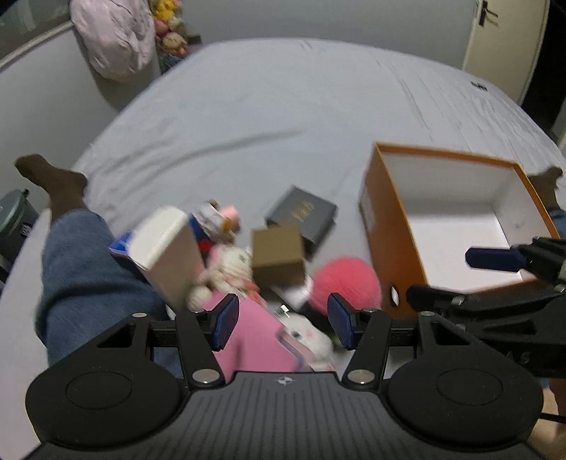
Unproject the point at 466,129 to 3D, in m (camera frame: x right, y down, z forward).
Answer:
(0.516, -0.305, 0.579)

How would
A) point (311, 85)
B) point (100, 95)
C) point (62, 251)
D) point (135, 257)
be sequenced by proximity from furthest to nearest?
point (100, 95) → point (311, 85) → point (62, 251) → point (135, 257)

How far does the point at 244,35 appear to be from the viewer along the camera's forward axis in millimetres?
1530

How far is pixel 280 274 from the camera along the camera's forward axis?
0.933 ft

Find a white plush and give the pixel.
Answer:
[311, 336]

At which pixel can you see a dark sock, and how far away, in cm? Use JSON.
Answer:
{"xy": [66, 190], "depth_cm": 39.9}

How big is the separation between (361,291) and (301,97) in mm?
552

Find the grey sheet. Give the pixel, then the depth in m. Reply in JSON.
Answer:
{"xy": [283, 106], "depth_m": 0.591}

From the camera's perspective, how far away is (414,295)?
13.9 cm

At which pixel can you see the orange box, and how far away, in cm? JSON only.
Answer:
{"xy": [389, 240], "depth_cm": 28.2}

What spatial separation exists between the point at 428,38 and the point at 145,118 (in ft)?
6.45

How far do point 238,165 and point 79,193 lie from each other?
13.76 inches

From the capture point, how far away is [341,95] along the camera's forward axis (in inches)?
25.06

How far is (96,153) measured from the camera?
1.748 feet

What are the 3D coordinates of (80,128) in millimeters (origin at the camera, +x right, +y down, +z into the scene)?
(-1193, -622, 1092)

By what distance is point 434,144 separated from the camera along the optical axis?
20.41 inches

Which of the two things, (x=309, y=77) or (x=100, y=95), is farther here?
(x=100, y=95)

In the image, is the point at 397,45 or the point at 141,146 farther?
the point at 397,45

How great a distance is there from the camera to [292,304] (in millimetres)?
301

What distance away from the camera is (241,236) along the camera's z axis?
1.230 ft

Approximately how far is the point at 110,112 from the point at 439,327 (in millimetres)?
1892
